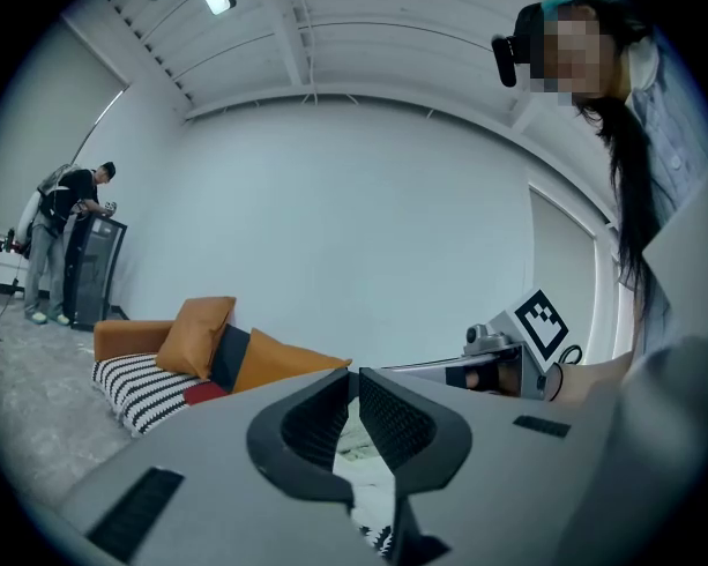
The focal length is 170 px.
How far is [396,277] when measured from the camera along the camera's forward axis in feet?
3.167

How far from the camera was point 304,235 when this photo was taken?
3.294ft

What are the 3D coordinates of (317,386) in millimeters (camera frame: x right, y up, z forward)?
(-20, -55, 84)

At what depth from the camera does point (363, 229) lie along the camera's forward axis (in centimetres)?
99.8

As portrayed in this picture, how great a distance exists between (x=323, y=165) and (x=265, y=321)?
1.078m

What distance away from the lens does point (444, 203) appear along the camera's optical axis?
1.001m

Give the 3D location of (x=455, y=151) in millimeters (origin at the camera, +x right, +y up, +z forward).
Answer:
(784, 1014, 1043)

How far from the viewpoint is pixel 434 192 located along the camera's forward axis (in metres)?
1.010

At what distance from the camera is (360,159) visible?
1042 millimetres

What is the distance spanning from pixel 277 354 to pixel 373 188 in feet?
3.527

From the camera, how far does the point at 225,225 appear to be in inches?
40.58

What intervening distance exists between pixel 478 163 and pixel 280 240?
1.581m

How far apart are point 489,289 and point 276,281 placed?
131.0cm

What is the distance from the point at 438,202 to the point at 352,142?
746 millimetres

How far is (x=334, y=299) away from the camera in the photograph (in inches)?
37.78

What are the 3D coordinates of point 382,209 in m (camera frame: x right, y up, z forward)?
(0.175, 0.447, 1.006)

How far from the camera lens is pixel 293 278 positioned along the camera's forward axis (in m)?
0.977

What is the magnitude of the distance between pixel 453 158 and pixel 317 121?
1.112 metres
